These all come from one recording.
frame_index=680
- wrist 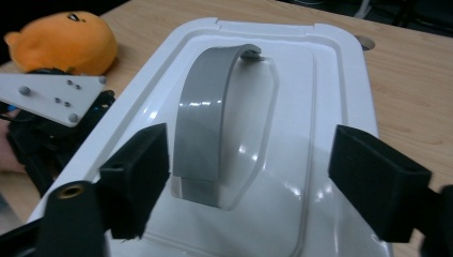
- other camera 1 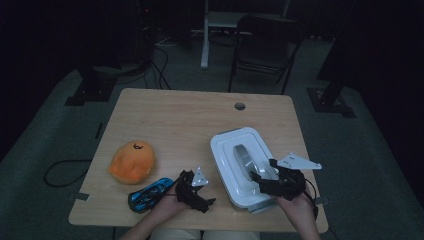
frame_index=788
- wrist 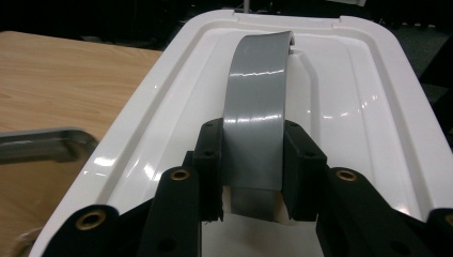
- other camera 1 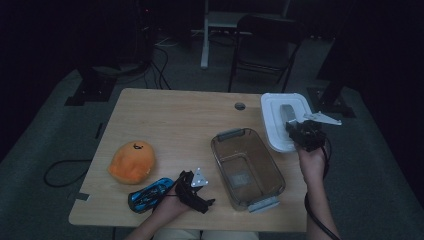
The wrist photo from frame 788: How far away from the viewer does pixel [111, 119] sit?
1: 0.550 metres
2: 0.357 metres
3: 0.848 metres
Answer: 2
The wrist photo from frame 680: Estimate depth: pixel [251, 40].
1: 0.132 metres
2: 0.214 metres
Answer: 2
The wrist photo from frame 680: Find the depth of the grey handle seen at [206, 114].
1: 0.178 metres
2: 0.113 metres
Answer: 2
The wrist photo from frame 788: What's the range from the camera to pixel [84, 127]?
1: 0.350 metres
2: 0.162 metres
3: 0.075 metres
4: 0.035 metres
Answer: 1
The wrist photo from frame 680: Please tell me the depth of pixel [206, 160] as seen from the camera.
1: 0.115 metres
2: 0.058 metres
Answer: 1
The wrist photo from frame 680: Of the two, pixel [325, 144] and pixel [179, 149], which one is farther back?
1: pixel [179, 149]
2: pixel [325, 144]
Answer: 2
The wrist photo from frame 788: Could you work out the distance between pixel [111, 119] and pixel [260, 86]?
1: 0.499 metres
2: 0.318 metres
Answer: 2
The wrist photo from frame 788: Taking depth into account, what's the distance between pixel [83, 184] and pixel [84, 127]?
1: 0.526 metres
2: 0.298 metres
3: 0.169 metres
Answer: 2
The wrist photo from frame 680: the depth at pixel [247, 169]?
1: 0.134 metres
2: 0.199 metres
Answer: 1
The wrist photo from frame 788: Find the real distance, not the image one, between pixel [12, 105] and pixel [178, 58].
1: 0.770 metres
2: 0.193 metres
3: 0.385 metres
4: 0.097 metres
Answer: 3
